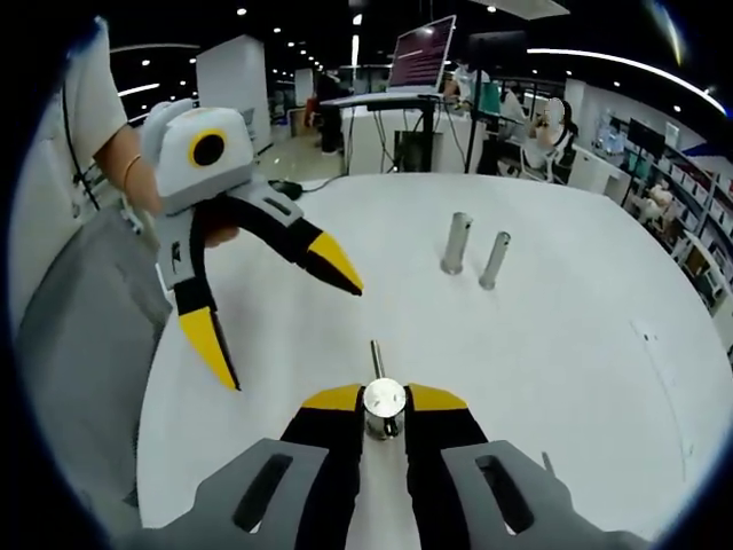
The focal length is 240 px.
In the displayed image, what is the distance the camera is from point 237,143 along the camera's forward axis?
122 millimetres

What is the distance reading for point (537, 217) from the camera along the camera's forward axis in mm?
361

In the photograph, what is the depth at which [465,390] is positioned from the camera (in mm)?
158

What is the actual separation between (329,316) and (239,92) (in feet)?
13.00

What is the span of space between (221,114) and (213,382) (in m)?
0.20

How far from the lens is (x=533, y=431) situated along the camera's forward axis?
12.6 centimetres

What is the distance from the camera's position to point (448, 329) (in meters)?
0.20

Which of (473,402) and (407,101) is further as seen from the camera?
(407,101)

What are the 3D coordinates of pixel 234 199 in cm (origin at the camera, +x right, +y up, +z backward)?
(-10.6, 5.8, -14.8)

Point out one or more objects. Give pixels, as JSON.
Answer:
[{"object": "cotter pin", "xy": [375, 354]}]

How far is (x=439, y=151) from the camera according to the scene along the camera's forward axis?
5.686 feet

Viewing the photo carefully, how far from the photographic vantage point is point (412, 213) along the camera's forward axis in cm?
34.5

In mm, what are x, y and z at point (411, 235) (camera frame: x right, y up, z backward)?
(41, 55, -302)

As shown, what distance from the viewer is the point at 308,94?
13.036 ft

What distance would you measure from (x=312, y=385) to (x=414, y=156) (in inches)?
85.28

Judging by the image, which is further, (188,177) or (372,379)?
(372,379)

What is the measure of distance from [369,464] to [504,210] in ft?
1.34

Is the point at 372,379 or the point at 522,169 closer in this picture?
the point at 372,379
